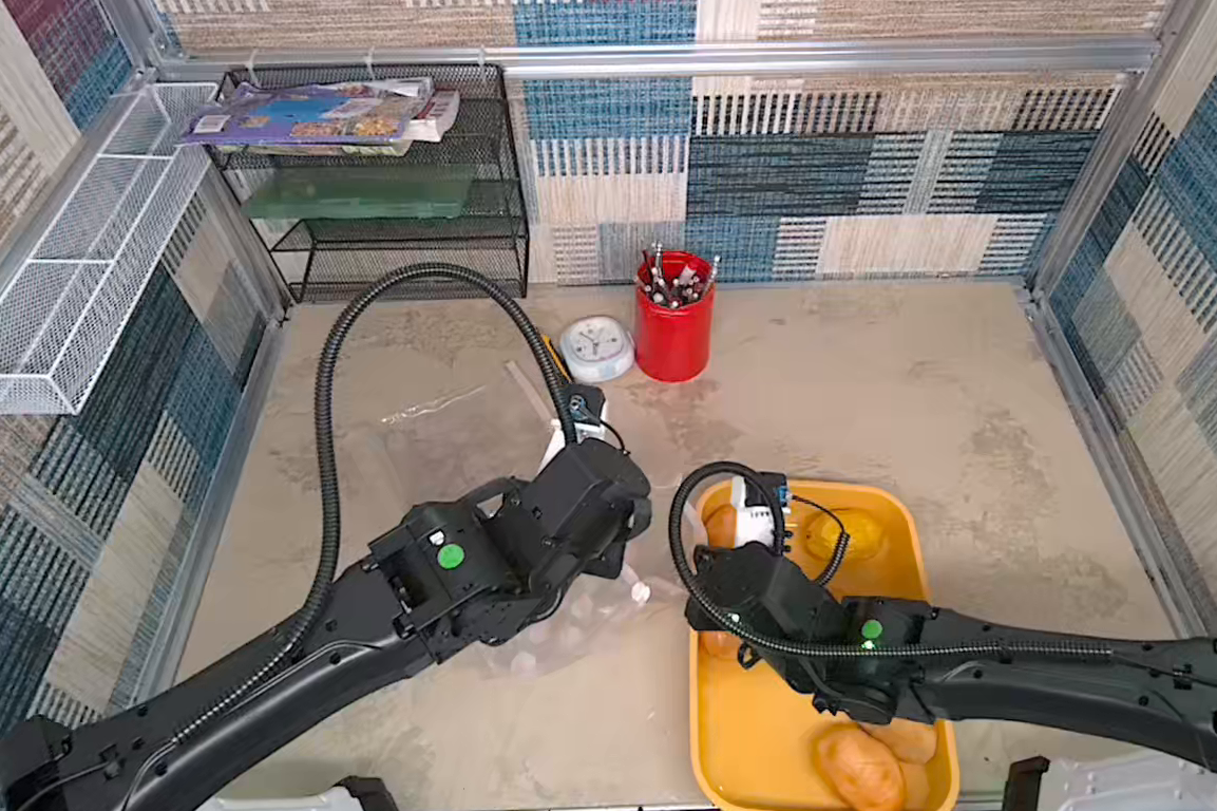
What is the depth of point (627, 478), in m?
0.52
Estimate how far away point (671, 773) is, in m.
0.80
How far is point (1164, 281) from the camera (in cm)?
99.4
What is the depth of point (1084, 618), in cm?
90.1
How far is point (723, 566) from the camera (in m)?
0.63
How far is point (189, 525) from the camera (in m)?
1.03
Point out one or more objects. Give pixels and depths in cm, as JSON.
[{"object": "red ribbed pen cup", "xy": [672, 332], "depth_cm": 110.5}, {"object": "colourful book on rack", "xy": [354, 115], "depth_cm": 83.3}, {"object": "green tray in rack", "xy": [319, 190], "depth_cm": 100.1}, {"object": "white round clock", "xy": [592, 350], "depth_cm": 111.6}, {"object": "black wire shelf rack", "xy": [375, 183], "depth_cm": 105.8}]
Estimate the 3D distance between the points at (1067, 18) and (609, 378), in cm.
71.2
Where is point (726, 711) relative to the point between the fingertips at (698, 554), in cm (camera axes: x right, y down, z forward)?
3.2, 16.9, 2.3
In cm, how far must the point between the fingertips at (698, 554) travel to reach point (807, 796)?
26.1
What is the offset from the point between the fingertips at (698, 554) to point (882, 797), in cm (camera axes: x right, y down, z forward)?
16.7, 21.2, -6.5
